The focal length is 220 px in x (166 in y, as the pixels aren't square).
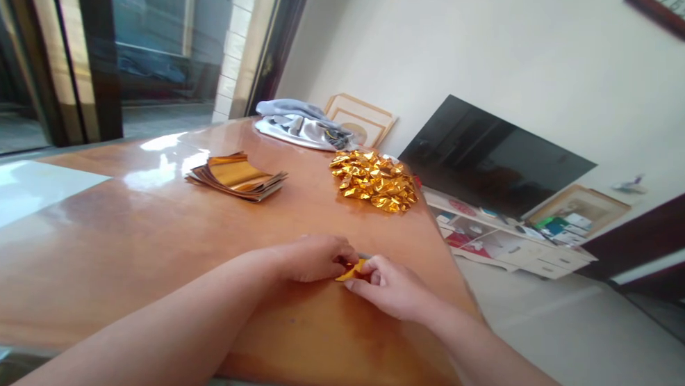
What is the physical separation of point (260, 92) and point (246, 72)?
0.140 meters

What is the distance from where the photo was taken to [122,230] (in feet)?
1.030

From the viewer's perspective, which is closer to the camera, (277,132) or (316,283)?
(316,283)

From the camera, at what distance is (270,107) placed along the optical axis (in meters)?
0.944

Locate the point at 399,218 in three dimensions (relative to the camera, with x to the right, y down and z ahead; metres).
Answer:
(0.161, 0.095, 0.605)

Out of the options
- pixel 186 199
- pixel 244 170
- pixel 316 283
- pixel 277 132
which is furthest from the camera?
pixel 277 132

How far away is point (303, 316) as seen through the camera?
0.275 m

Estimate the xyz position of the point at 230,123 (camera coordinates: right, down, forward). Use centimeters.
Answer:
(-70.6, -58.5, 147.3)

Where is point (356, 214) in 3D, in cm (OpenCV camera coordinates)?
(3.9, 7.1, 55.2)

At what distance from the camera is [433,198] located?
165.6cm

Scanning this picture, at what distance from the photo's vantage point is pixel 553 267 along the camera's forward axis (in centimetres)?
194.4

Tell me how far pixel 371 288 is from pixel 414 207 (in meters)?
0.469

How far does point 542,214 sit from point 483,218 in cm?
80.0

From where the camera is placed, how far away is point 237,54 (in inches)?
46.97

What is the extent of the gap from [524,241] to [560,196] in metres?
0.625

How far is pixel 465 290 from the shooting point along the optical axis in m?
0.421

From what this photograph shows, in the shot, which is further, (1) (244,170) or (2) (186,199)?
(1) (244,170)

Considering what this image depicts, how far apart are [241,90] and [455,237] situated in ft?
7.304

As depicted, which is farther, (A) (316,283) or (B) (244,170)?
(B) (244,170)

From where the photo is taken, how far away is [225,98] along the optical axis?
1380mm

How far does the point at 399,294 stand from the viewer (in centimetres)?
27.4

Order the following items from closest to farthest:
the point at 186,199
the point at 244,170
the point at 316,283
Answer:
the point at 316,283
the point at 186,199
the point at 244,170

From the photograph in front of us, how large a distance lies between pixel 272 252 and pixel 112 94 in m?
0.753
